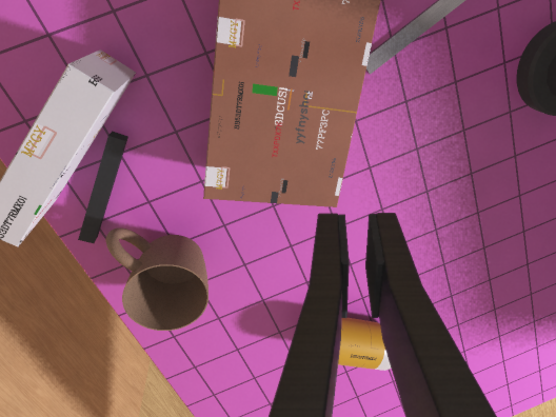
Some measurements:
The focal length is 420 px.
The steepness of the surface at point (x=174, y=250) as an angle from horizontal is 84°.
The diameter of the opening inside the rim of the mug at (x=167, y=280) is 6.8cm.
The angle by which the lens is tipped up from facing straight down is 28°.
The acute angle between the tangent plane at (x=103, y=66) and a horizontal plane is 90°.
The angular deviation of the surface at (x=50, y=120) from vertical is 90°.
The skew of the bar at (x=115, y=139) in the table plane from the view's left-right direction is 68°.
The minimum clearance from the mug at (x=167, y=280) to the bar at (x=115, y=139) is 1.6cm.
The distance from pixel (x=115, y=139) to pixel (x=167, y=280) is 15.4cm.
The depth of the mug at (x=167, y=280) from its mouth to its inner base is 5.7cm.
